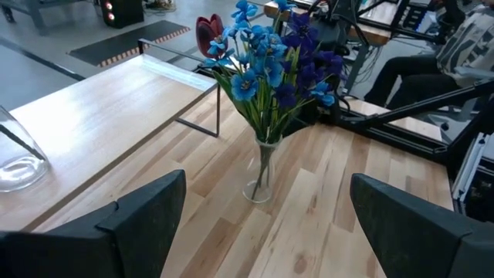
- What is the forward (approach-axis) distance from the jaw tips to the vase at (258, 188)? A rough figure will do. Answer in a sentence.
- Along the gripper's pointing direction, the vase at (258, 188) lies ahead of the fingertips by 33 cm.
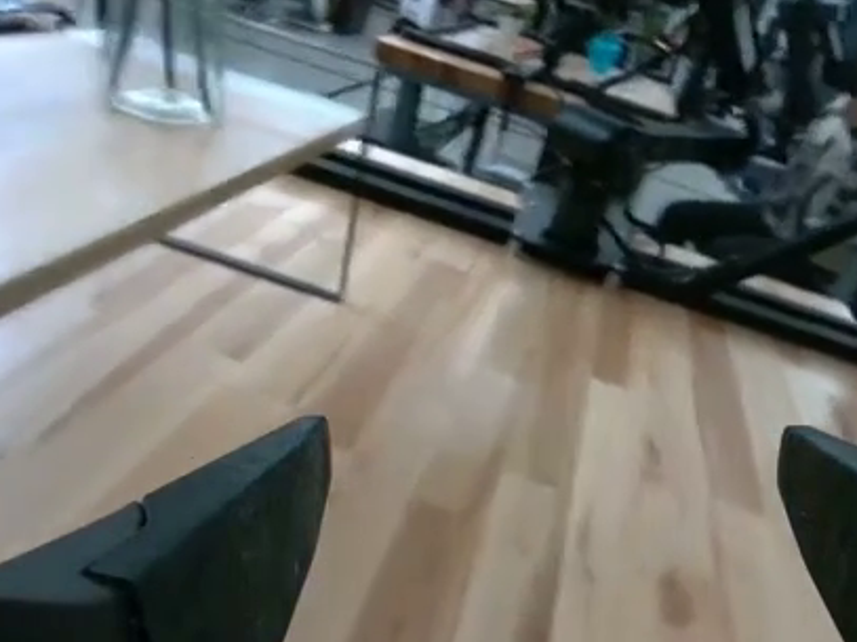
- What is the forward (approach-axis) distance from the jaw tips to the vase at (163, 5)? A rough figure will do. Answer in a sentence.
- Along the gripper's pointing direction, the vase at (163, 5) lies ahead of the fingertips by 27 cm.
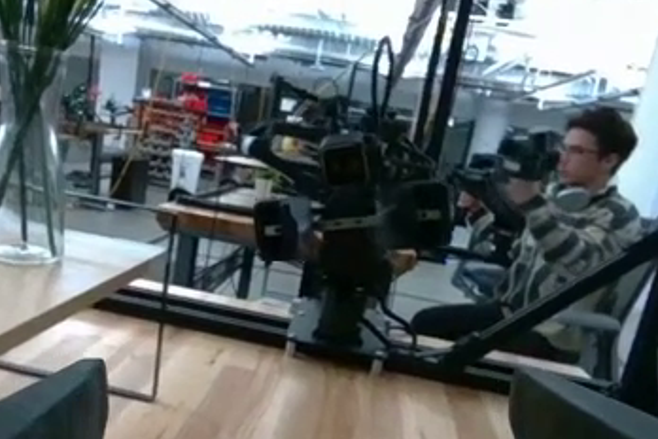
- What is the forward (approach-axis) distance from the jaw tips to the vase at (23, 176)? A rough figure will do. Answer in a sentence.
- Along the gripper's pointing direction, the vase at (23, 176) lies ahead of the fingertips by 32 cm.
